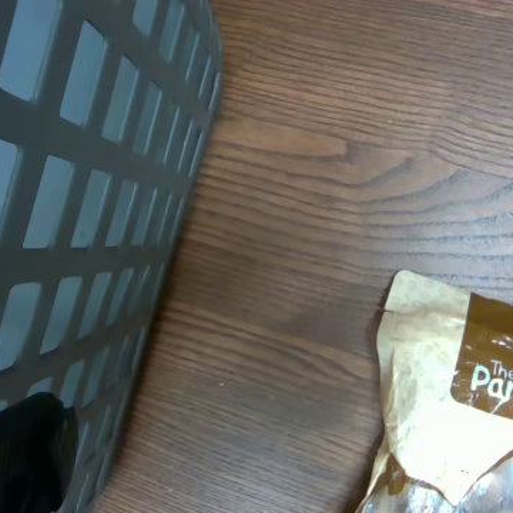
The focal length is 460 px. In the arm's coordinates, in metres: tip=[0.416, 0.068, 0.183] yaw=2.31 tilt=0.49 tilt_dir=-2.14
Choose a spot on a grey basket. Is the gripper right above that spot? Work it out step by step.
Grey basket: at (26, 109)
Where the gripper would land: (331, 319)
Offset right in the image ≈ -0.065 m
Offset up in the image ≈ 0.070 m
Image right, in the arm's axes = (cos(yaw), sin(yaw)) = (cos(2.31), sin(2.31)) = (-0.674, 0.739)
Image up, in the arm's axes = (-sin(yaw), cos(yaw)) = (-0.739, -0.674)
Move = offset right × image right + offset up × image up = -0.065 × (-0.674, 0.739) + 0.070 × (-0.739, -0.674) = (-0.008, -0.095) m
Target = tip + move = (0.416, 0.068) + (-0.008, -0.095) = (0.408, -0.027) m
Length of the move = √((-0.008)² + (-0.095)²) = 0.095 m
Lined up (within 0.02 m)? 0.095 ≥ 0.02, so no
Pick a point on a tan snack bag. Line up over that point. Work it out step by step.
Tan snack bag: at (479, 355)
Where the gripper would land: (331, 319)
Offset right in the image ≈ 0.078 m
Offset up in the image ≈ -0.013 m
Image right, in the arm's axes = (cos(yaw), sin(yaw)) = (cos(2.31), sin(2.31)) = (-0.674, 0.739)
Image up, in the arm's axes = (-sin(yaw), cos(yaw)) = (-0.739, -0.674)
Move = offset right × image right + offset up × image up = 0.078 × (-0.674, 0.739) + (-0.013) × (-0.739, -0.674) = (-0.043, 0.066) m
Target = tip + move = (0.416, 0.068) + (-0.043, 0.066) = (0.373, 0.134) m
Length of the move = √((-0.043)² + 0.066²) = 0.079 m
Already lined up (within 0.02 m)? 0.079 ≥ 0.02, so no
